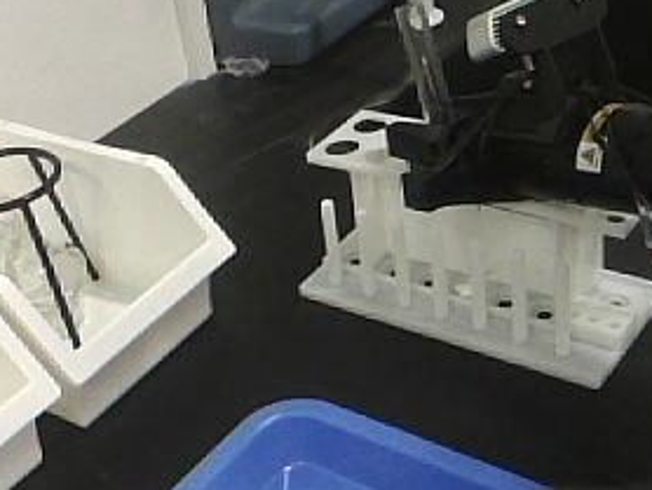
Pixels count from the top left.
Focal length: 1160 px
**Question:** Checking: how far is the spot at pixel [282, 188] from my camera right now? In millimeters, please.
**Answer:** 921 millimeters

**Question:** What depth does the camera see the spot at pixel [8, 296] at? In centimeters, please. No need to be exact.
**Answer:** 65 centimeters

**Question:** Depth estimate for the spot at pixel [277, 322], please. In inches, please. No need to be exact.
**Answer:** 30 inches

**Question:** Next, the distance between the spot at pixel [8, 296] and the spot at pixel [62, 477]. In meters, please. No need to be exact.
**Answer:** 0.11 meters

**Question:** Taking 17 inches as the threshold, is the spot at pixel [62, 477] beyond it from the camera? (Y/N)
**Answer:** Y

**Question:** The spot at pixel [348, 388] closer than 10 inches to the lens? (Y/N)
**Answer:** N

